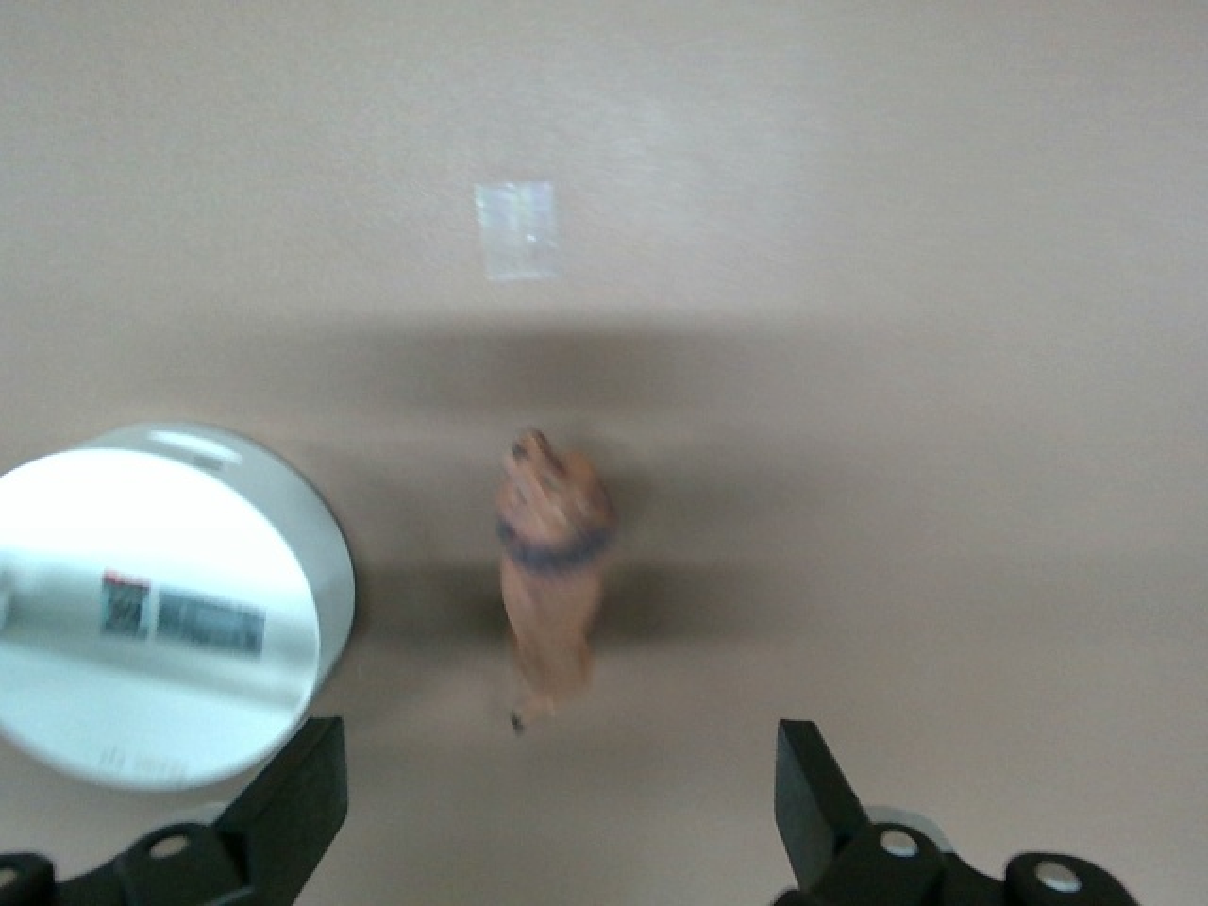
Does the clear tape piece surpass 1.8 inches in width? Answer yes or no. No
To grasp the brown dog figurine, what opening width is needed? Approx. 1.1 inches
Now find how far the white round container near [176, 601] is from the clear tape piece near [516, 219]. Approx. 6.6 inches
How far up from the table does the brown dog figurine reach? Approx. 2.8 inches
